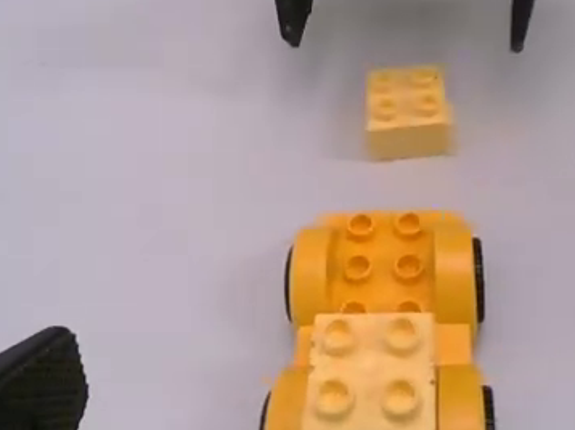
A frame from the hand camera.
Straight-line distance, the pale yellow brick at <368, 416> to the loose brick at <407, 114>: 125 mm.
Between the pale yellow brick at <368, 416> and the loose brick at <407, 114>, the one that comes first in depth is the pale yellow brick.
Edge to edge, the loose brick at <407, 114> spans 34 mm.
